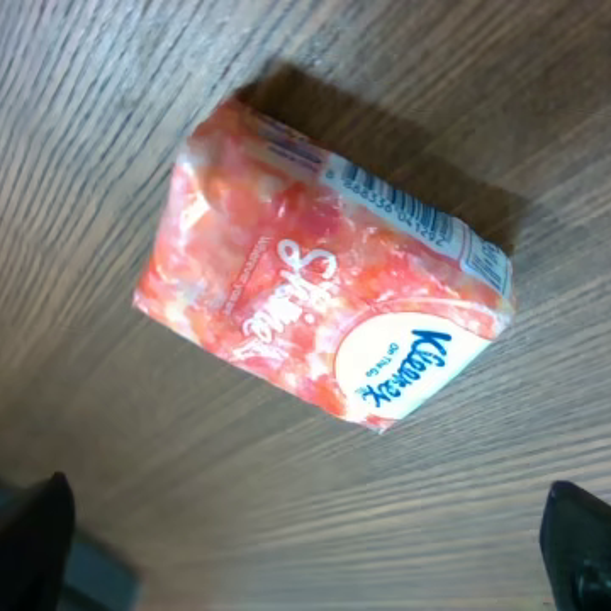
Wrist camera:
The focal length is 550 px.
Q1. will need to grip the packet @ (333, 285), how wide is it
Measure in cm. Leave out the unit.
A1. 7.3

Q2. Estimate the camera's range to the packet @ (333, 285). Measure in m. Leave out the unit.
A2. 0.116

